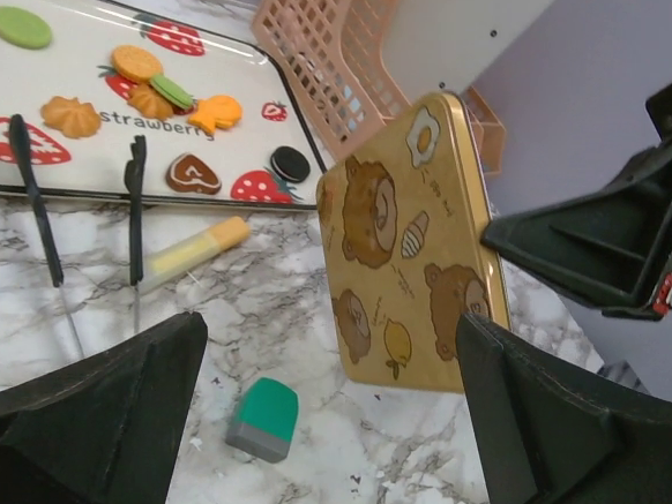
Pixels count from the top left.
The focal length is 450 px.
Seen from the camera, of the point at (213,15) and the point at (143,359) the further one is the point at (213,15).
The camera is separated from the point at (450,65) by 24 in.
Of the point at (442,203) and the point at (83,496), the shallower in depth is the point at (83,496).
Behind the point at (527,429), at a greater camera distance, sits the point at (501,90), by 26 in.
Measured in 3D, the distance from the point at (83,496) to the point at (501,90) is 32 in.
